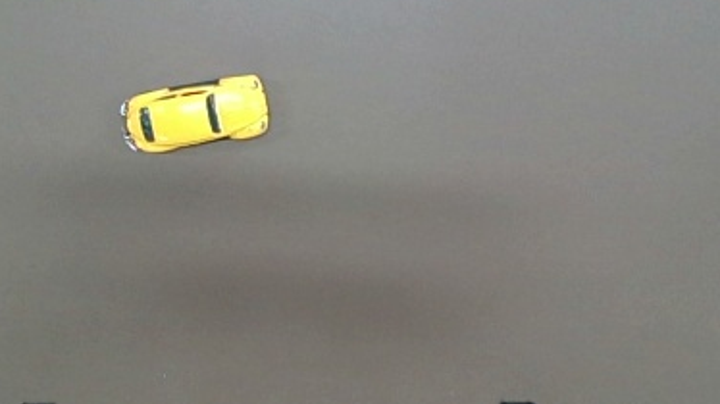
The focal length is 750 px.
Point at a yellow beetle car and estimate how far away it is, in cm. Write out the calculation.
Pixel: (164, 120)
Opposite edges: (124, 128), (266, 102)
Apparent size = √((266 - 124)² + (128 - 102)²) = 144 px
Actual size ≈ 10.6 cm
Depth = focal length × actual size / apparent size = 750 × 10.6 / 144 = 55.2 cm
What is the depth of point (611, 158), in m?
0.58
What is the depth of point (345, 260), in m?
0.59
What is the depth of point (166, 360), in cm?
60.0
